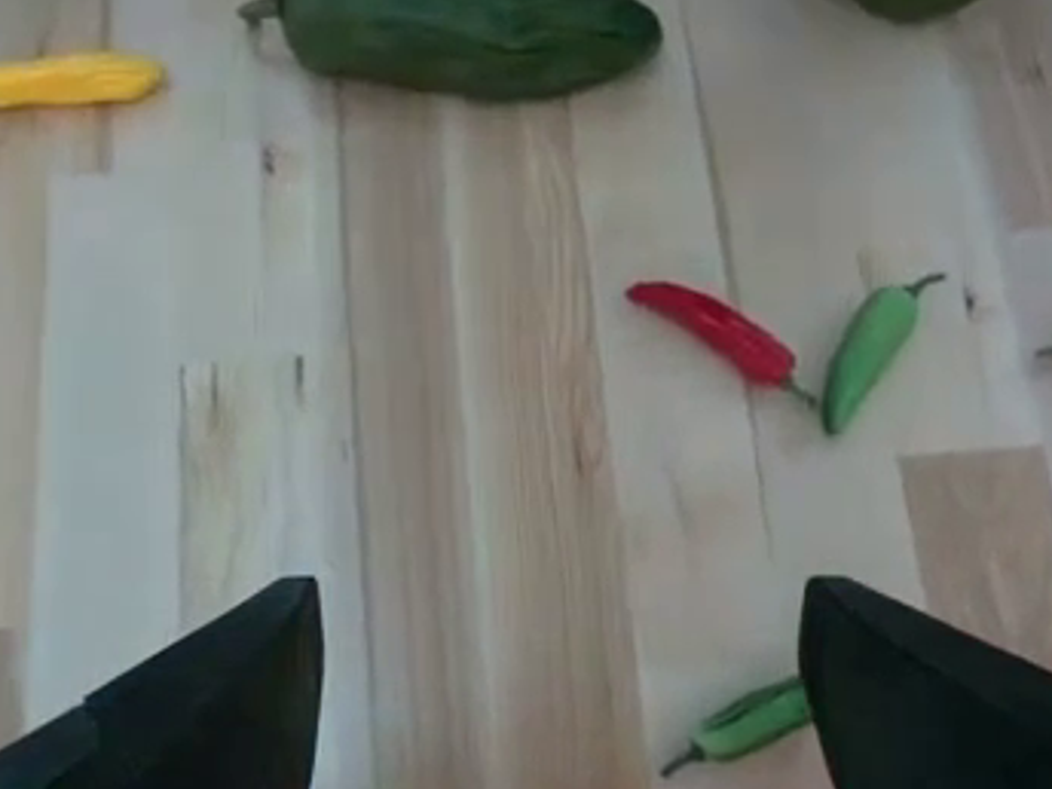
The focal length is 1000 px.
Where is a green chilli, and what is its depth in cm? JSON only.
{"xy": [885, 319], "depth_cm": 30.1}
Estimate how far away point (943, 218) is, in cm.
32.4
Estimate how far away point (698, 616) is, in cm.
28.8
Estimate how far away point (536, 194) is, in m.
0.33
